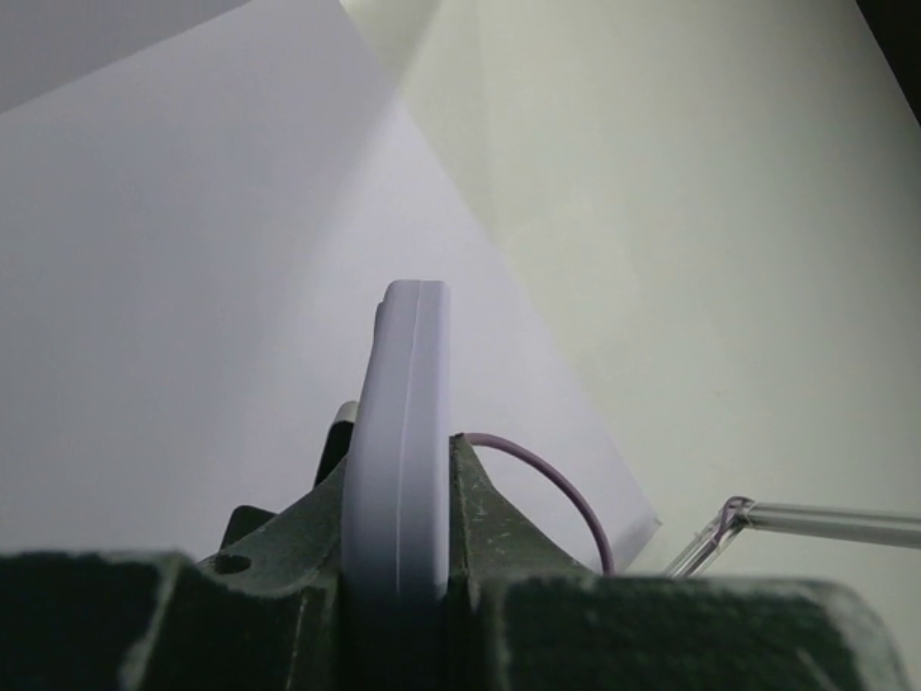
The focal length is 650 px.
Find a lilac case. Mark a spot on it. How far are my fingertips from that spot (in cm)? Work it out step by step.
Where the fingertips would meet: at (419, 442), depth ≈ 14.9 cm
Lilac case: at (401, 409), depth ≈ 8.8 cm
Ahead = object depth − fingertip depth = 8.8 − 14.9 = -6.1 cm
Right of the fingertips ≈ 0.0 cm
Down from the fingertips ≈ -1.2 cm
Distance = √(ahead² + right² + down²) = √((-6.1)² + 0.0² + (-1.2)²) = 6.2 cm
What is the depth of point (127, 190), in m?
0.802
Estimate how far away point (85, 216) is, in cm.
78.1
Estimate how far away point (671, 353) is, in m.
1.145
